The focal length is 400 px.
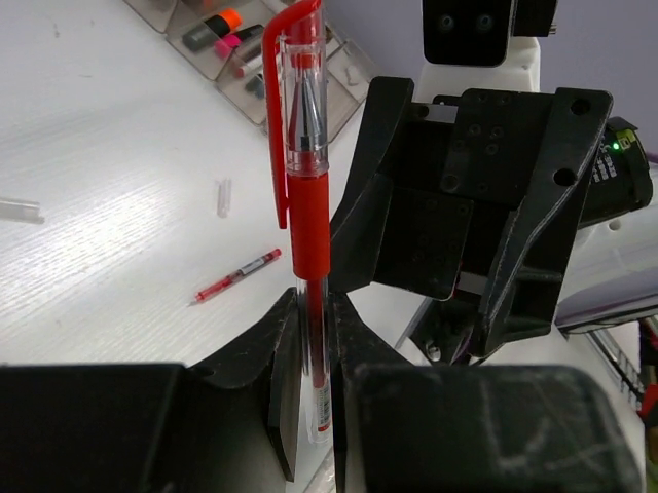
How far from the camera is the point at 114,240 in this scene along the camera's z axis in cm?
35.7

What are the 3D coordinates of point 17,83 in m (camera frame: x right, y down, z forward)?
(-0.282, -0.152, 0.358)

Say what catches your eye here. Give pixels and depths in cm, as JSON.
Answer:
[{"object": "organiser", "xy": [175, 16], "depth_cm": 47.3}, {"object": "red pen", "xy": [307, 206], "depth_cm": 10.0}]

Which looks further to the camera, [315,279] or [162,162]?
[162,162]

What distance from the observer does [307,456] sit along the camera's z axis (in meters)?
0.389

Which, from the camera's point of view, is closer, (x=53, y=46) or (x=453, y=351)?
(x=53, y=46)

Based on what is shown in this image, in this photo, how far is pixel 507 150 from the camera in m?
0.179

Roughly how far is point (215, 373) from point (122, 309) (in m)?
0.311

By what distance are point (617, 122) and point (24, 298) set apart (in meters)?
0.420

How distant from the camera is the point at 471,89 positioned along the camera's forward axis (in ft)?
0.605

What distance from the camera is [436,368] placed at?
0.111 feet

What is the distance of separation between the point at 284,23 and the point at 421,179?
0.126 m

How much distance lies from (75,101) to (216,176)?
0.148 metres

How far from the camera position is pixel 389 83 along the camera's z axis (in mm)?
191

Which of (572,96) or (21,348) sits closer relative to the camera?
(572,96)

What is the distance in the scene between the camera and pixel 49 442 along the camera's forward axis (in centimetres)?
3.0

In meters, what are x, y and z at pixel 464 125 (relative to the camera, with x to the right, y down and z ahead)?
(0.061, -0.059, 0.186)

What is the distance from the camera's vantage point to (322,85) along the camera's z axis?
8.8 cm
